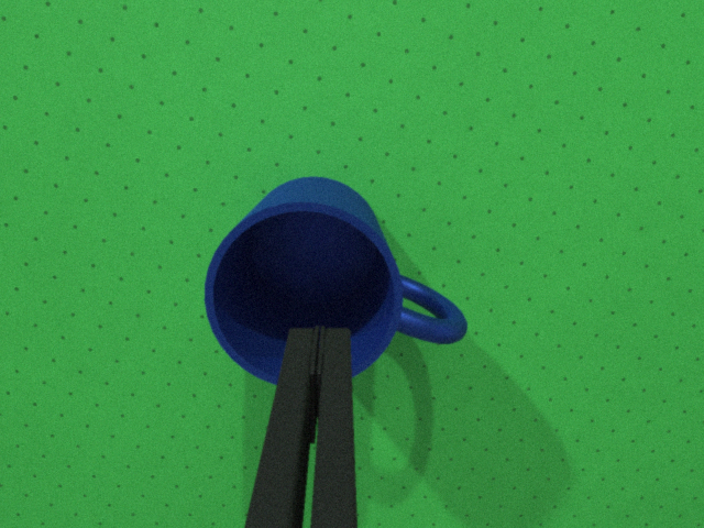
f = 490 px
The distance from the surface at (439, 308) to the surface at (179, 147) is 143 millimetres.
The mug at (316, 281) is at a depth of 249 millimetres.
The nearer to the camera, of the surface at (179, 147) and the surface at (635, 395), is the surface at (179, 147).
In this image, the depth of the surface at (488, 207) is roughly 246 millimetres.
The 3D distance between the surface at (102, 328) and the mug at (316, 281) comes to 115 millimetres.
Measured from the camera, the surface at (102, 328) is 257 millimetres away.
